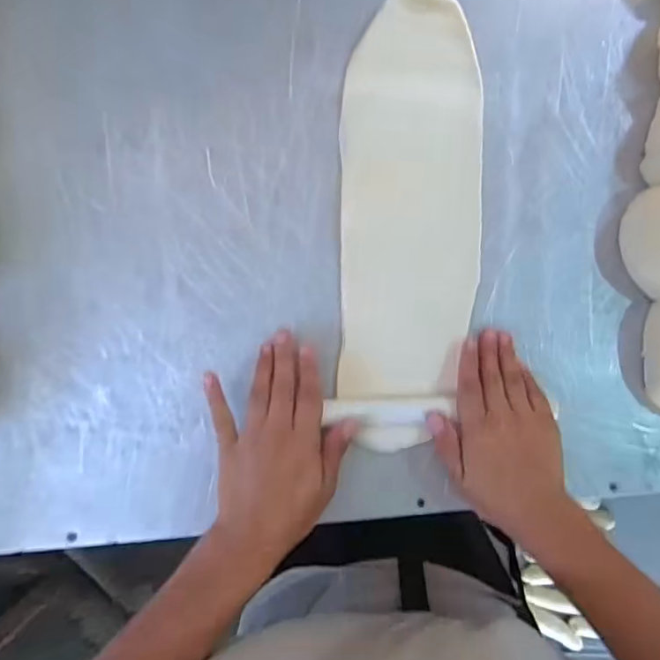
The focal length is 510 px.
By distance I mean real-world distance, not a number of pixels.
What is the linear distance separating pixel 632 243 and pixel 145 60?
44.5 cm

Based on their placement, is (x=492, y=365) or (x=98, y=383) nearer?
(x=492, y=365)

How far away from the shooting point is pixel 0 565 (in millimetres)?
1058

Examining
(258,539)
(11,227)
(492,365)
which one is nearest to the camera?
(258,539)

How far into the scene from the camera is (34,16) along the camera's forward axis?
1.459 feet

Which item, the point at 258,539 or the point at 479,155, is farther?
the point at 479,155

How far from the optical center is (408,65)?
428 mm

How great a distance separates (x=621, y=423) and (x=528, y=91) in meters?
0.306

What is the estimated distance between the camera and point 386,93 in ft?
1.416

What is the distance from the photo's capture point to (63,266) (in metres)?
0.452

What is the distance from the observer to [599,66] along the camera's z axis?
0.424 m

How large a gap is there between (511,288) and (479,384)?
95mm

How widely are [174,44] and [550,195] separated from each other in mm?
347

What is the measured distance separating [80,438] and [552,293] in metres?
0.413

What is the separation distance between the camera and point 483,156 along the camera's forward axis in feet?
1.407

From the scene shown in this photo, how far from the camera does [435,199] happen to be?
43.6 centimetres

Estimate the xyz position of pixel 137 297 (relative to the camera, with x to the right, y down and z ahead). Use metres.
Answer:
(-0.154, -0.028, 0.452)

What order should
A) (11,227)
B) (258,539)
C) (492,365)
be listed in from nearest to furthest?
(258,539) → (492,365) → (11,227)

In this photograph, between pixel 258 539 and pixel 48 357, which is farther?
pixel 48 357

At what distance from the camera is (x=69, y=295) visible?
0.452 m

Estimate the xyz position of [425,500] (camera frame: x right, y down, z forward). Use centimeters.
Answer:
(8.4, 14.6, 43.8)

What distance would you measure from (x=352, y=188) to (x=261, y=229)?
8.5 centimetres

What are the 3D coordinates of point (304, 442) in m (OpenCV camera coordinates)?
(-0.017, 0.085, 0.401)
